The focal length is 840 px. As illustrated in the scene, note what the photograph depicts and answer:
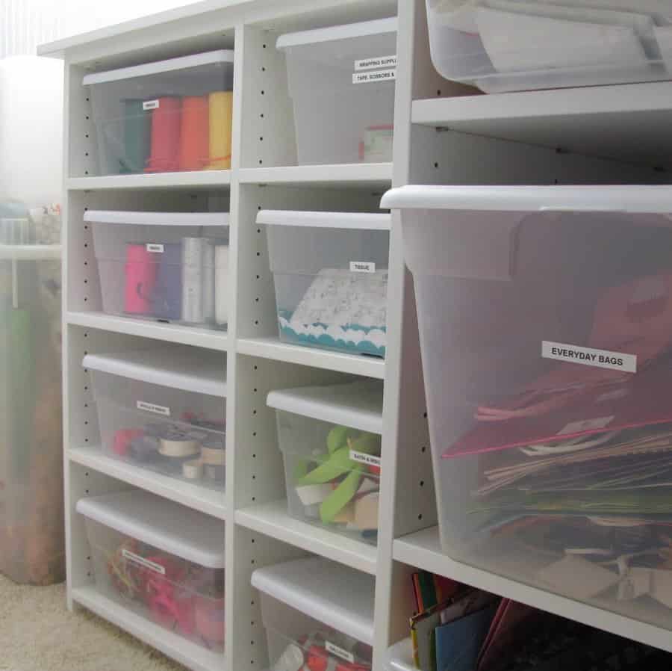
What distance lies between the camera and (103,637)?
1700 millimetres

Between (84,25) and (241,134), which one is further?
(84,25)

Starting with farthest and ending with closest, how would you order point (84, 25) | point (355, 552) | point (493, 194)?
point (84, 25), point (355, 552), point (493, 194)

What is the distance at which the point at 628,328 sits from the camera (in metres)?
0.67

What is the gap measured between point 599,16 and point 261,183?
2.61 ft

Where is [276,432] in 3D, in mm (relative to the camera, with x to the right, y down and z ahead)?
(-105, 172, 1491)

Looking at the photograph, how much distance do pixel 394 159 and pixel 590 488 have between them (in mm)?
394

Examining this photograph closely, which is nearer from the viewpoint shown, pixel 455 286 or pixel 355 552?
pixel 455 286

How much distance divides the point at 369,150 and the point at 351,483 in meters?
0.51

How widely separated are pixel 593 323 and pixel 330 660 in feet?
2.81

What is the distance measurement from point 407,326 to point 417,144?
0.19 m

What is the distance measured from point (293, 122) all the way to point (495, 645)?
91 cm

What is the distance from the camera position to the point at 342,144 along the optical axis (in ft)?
4.32

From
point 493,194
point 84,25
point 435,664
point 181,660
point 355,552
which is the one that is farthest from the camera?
point 84,25

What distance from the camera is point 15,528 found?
1.92 meters

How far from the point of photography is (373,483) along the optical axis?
49.7 inches

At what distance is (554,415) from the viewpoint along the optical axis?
722 mm

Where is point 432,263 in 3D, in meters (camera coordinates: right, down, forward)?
(0.08, -0.06, 0.73)

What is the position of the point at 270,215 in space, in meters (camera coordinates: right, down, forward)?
(-0.10, -0.19, 1.32)

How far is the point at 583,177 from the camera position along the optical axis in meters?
1.08

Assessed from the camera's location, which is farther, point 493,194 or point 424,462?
point 424,462

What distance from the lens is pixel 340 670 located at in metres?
1.30

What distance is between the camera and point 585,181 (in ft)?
3.55
